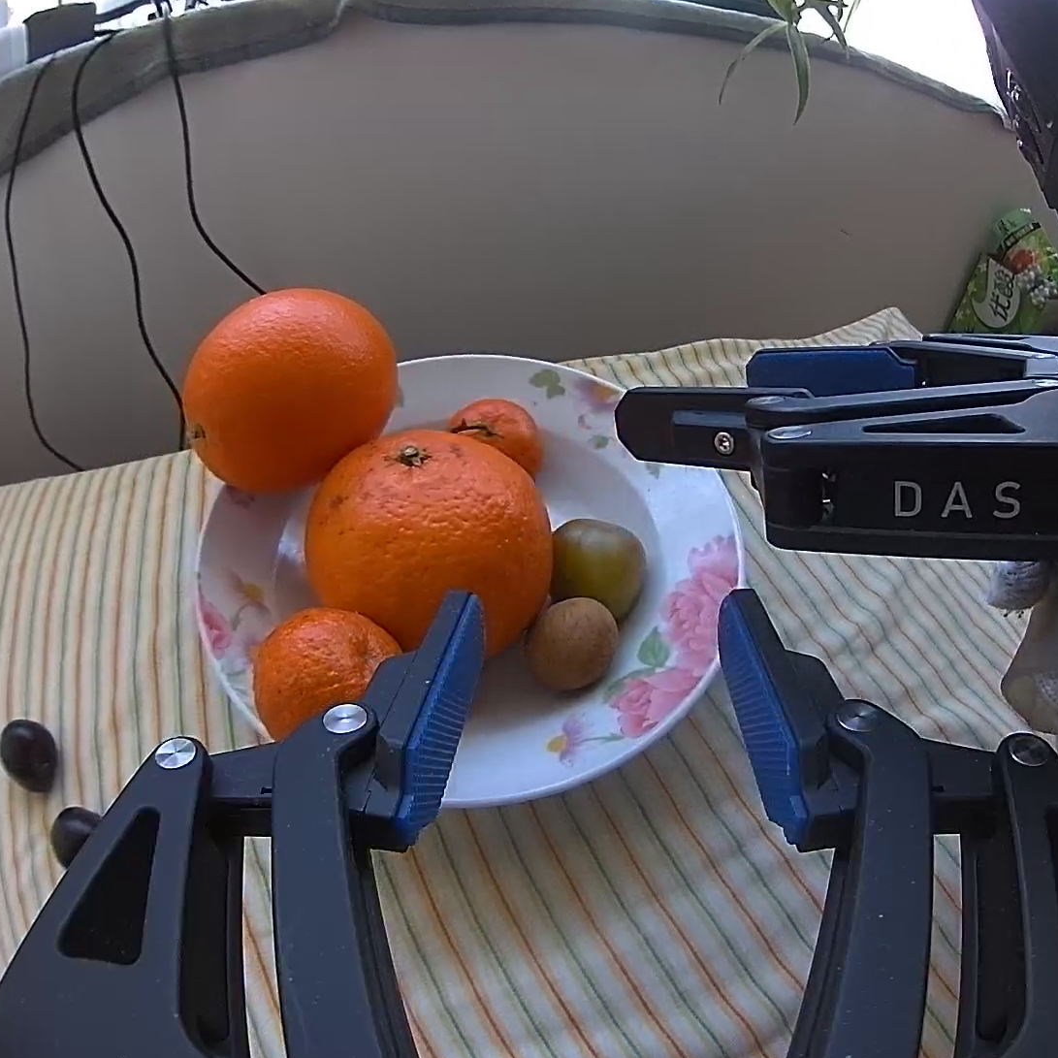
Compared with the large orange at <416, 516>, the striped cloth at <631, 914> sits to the right in the photo.
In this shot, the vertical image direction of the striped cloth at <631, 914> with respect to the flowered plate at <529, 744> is down.
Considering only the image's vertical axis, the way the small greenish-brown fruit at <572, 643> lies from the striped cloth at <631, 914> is up.
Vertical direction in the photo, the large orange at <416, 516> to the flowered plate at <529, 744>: down.
